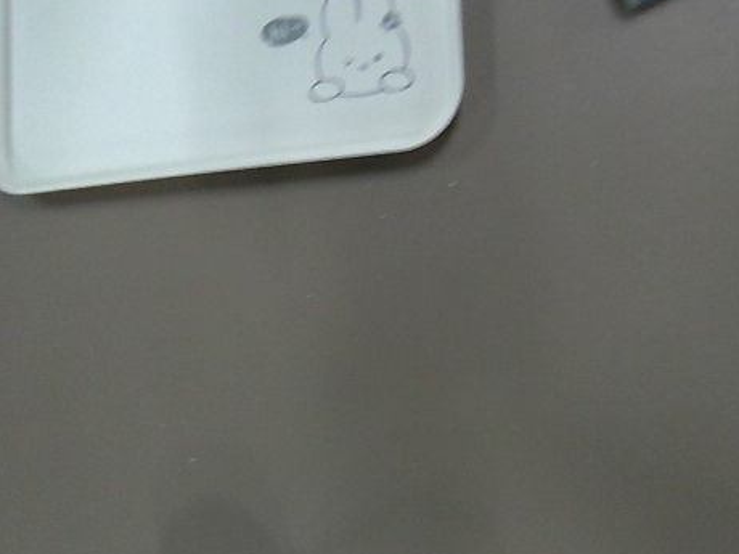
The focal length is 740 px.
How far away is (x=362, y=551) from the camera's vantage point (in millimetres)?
409

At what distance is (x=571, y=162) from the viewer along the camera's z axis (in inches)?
15.13

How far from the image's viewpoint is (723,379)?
1.177ft

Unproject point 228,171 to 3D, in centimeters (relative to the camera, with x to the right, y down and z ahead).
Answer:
(-8.2, -6.2, 44.1)

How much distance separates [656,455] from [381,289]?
0.545 ft

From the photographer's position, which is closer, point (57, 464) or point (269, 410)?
point (269, 410)

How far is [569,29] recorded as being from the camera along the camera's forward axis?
387mm

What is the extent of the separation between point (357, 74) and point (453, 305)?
0.463ft

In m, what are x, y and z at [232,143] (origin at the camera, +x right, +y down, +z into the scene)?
(-0.080, -0.078, 0.439)

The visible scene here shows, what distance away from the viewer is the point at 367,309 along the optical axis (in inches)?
16.28

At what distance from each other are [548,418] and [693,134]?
0.535ft

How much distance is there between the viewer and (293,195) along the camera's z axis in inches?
16.89

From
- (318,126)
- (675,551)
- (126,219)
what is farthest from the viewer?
(126,219)

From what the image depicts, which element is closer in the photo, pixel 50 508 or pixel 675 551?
pixel 675 551

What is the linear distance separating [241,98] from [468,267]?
0.17 m

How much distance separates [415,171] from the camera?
16.08 inches

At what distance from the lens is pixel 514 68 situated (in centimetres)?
39.4

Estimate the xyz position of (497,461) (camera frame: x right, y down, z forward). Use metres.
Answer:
(0.067, 0.097, 0.390)

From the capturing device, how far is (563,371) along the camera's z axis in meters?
0.38

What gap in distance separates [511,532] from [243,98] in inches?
11.21

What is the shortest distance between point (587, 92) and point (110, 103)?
0.28 meters

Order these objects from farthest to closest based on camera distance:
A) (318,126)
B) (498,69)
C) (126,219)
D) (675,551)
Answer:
(126,219) > (318,126) > (498,69) > (675,551)

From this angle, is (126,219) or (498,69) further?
(126,219)
